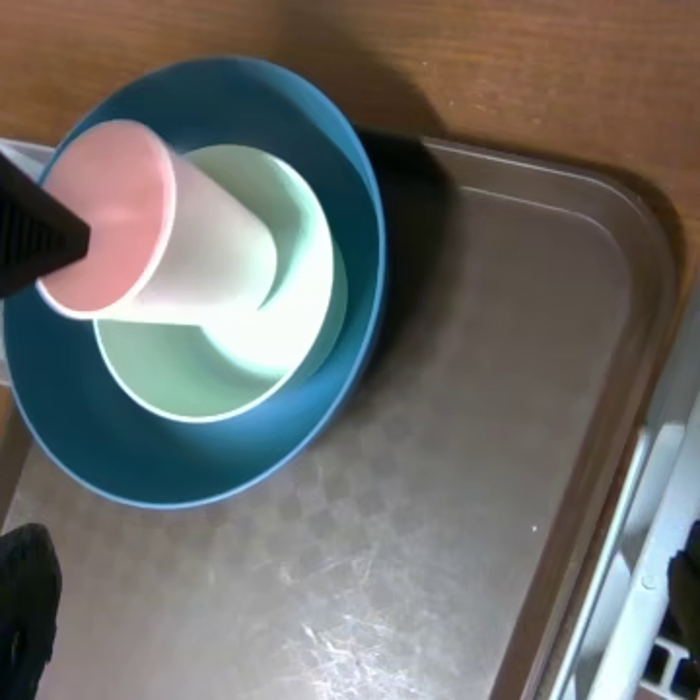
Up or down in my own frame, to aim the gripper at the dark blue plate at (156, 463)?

down

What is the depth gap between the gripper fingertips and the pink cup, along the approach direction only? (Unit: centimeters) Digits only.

14.9

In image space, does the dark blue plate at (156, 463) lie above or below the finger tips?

above

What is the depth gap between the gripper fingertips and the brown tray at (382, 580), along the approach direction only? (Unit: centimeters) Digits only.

13.4

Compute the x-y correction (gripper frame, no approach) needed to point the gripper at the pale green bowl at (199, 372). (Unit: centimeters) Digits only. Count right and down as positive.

-7.5, 6.2

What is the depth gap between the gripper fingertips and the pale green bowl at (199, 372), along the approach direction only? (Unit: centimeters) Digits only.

19.2

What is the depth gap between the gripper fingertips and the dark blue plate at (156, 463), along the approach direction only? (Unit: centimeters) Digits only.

17.2

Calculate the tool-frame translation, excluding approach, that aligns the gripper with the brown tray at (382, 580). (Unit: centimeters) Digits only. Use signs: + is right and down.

1.0, 13.3

